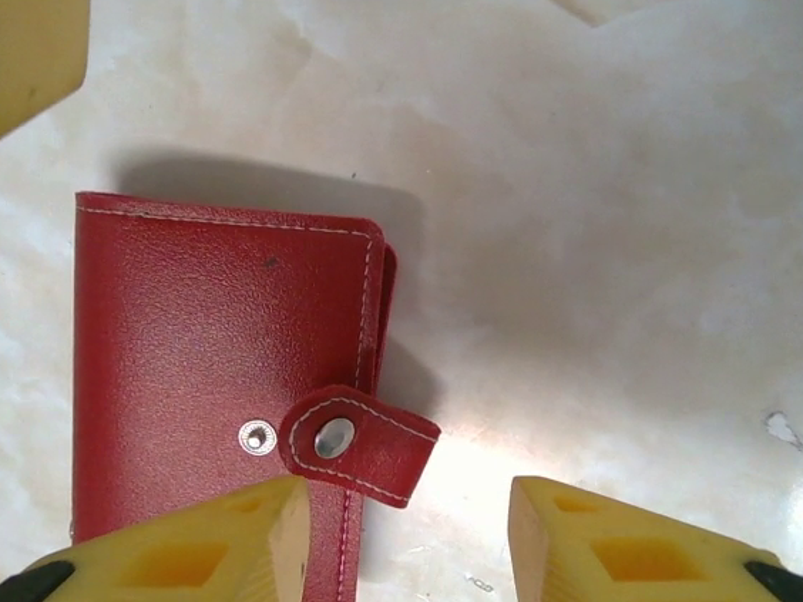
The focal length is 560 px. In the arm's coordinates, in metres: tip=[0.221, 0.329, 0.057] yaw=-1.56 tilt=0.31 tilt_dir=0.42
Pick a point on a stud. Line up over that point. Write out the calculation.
Stud: at (254, 437)
Going straight down, the gripper lands at: (428, 420)
Error right in the picture ≈ -0.039 m
Error up in the picture ≈ -0.004 m
Picture right, in the arm's axes = (cos(yaw), sin(yaw)) = (cos(-1.56), sin(-1.56)) = (0.011, -1.000)
Picture up, in the arm's axes = (-sin(yaw), cos(yaw)) = (1.000, 0.011)
Move = error right × picture right + error up × picture up = -0.039 × (0.011, -1.000) + (-0.004) × (1.000, 0.011) = (-0.004, 0.039) m
Goal = tip + move = (0.221, 0.329) + (-0.004, 0.039) = (0.217, 0.368) m
Distance to move = √((-0.004)² + 0.039²) = 0.039 m
Already lined up (within 0.02 m)? 0.039 ≥ 0.02, so no
